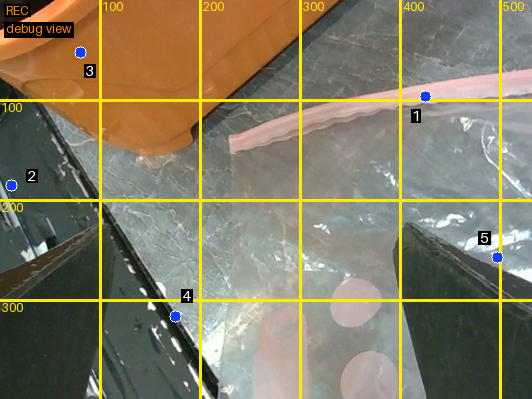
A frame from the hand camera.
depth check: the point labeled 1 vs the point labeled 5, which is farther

the point labeled 1

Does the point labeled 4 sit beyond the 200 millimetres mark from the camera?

yes

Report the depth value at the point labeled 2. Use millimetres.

approximately 418 millimetres

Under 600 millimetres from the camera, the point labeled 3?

yes

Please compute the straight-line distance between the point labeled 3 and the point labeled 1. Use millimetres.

approximately 221 millimetres

